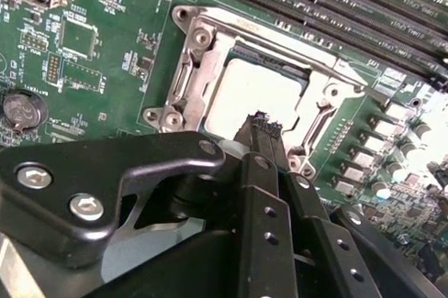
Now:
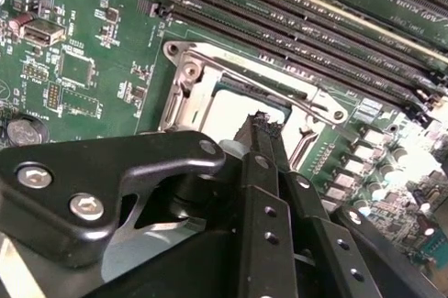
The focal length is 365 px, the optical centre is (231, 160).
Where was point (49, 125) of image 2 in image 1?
[48, 101]
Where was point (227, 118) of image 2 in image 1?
[239, 92]
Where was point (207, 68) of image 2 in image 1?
[219, 34]
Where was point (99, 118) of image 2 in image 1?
[102, 93]
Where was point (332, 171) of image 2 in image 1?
[350, 150]
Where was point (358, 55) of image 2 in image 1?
[381, 20]
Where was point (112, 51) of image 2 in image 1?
[117, 18]
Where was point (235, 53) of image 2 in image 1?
[249, 19]
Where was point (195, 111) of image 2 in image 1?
[205, 82]
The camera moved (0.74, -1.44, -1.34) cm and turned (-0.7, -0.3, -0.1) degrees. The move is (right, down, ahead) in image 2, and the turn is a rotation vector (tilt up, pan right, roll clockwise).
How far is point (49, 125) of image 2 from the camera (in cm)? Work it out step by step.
Same point in image 1: (48, 101)
Lens distortion: small
Without the rotation = (48, 101) rotated by (0.7, 0.3, 0.1) degrees = (50, 96)
Parallax in y = 96 - 125 = -29 px
Pixels from centre = 96 - 160 = -64 px
Depth = (focal length · move down - pixels from centre · move ahead) / parallax = (365 · (-1.44) - (-64) · (-1.34)) / (-29) = (-525.6 - 85.76) / (-29) = -611.36 / (-29) = 21.1 cm
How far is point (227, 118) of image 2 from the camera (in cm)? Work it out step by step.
Same point in image 1: (239, 92)
Lens distortion: small
Without the rotation = (239, 92) rotated by (0.7, 0.3, 0.1) degrees = (241, 87)
Parallax in y = 87 - 118 = -31 px
Pixels from centre = 87 - 160 = -73 px
Depth = (focal length · move down - pixels from centre · move ahead) / parallax = (365 · (-1.44) - (-73) · (-1.34)) / (-31) = (-525.6 - 97.82) / (-31) = -623.42 / (-31) = 20.1 cm
